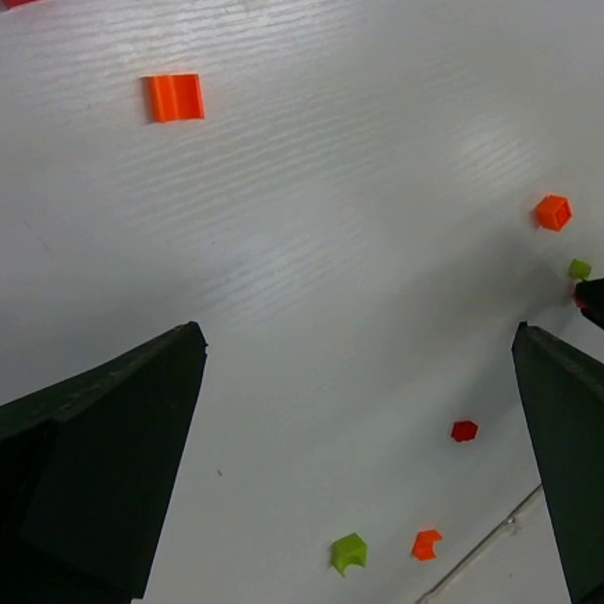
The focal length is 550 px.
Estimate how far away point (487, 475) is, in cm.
39.8
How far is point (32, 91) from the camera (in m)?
0.171
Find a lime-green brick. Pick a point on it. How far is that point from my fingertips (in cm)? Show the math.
Where the fingertips would meet: at (356, 338), depth: about 14.9 cm
Lime-green brick: at (350, 549), depth: about 31.3 cm
Forward = object depth - fingertip depth = 31.3 - 14.9 = 16.4 cm
Right of the fingertips: about -1.1 cm
Down from the fingertips: about 14.3 cm
Total distance = sqrt(forward^2 + right^2 + down^2) = sqrt(16.4^2 + (-1.1)^2 + 14.3^2) = 21.8 cm
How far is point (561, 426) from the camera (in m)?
0.113
